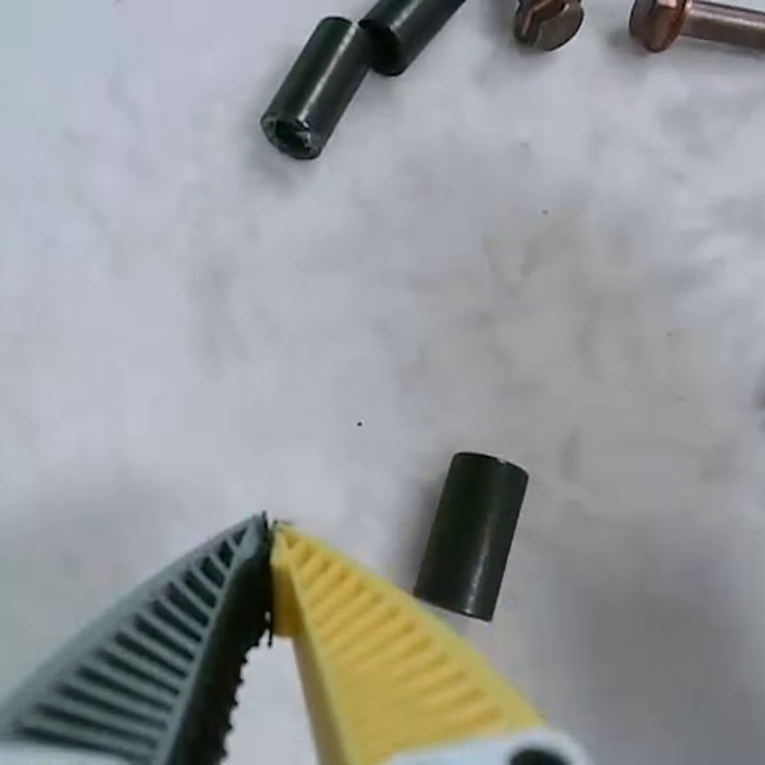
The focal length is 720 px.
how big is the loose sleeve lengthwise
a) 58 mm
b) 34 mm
b
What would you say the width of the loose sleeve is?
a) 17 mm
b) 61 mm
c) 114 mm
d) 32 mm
a
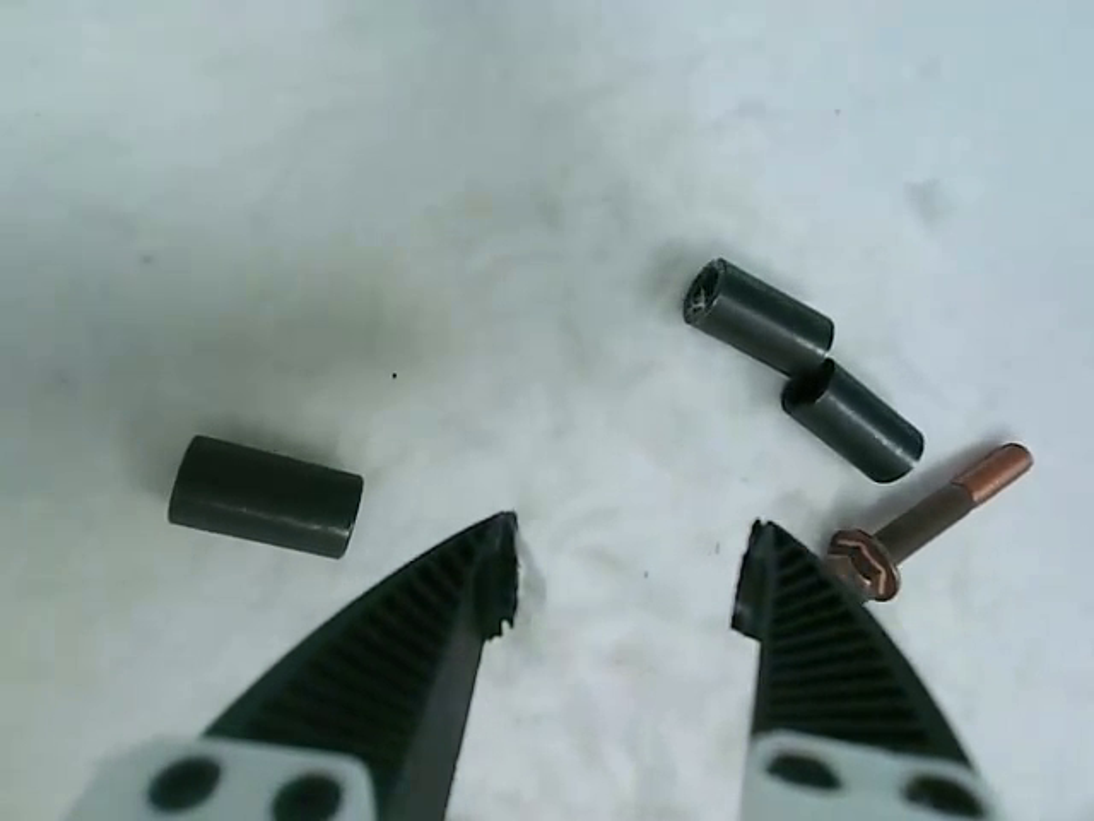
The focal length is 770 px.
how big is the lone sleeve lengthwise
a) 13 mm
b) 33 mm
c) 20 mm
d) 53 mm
b
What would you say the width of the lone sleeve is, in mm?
17 mm.
